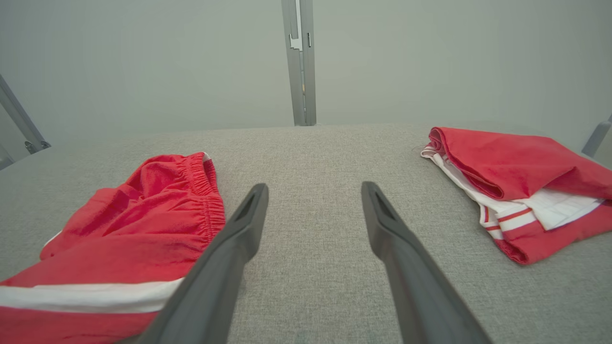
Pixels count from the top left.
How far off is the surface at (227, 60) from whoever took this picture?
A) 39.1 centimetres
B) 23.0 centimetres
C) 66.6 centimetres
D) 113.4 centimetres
C) 66.6 centimetres
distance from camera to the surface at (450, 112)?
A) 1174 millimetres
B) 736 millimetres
B) 736 millimetres
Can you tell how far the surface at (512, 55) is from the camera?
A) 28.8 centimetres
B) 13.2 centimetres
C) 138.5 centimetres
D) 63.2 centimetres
D) 63.2 centimetres
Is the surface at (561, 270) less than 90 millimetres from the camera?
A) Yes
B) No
B) No
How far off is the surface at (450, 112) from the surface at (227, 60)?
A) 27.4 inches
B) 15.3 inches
A) 27.4 inches
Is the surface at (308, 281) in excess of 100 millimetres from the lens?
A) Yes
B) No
A) Yes
